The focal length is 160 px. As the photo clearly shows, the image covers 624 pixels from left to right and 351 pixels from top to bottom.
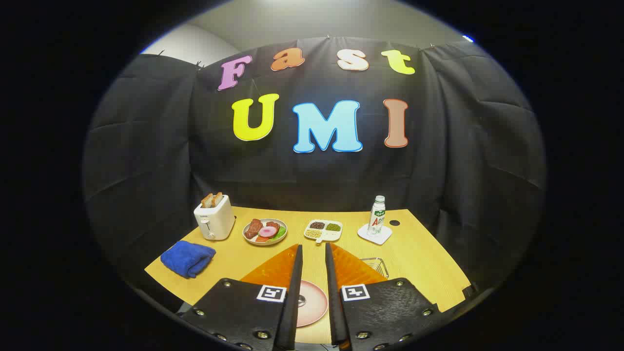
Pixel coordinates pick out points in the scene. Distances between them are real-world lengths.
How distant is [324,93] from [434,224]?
109.4 centimetres

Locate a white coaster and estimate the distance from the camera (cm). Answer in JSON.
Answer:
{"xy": [382, 236], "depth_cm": 60.4}

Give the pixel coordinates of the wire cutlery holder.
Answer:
[376, 266]

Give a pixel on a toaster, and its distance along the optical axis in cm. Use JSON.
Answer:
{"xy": [214, 217], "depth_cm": 54.3}

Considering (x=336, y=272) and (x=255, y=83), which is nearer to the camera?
(x=336, y=272)

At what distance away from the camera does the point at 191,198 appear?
3.186 ft

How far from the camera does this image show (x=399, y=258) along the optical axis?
1.509 feet

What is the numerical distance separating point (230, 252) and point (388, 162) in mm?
933

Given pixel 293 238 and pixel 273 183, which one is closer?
pixel 293 238

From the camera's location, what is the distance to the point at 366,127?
31.62 inches

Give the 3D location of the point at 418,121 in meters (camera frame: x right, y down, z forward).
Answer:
(0.620, -0.423, 0.758)

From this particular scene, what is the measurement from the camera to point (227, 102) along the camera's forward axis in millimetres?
808

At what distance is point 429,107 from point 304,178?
93.6 centimetres

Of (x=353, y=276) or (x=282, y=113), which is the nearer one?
(x=353, y=276)

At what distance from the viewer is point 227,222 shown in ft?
2.09

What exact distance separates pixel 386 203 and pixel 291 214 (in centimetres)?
56.5

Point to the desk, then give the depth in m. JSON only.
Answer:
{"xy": [234, 253], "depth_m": 0.509}

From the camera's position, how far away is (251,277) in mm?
78

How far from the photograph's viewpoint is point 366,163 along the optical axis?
0.85 meters

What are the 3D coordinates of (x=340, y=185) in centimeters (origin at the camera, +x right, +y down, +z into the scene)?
(13.6, 2.6, 88.8)

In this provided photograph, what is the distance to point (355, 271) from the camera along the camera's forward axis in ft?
0.29

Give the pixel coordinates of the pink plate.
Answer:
[312,304]
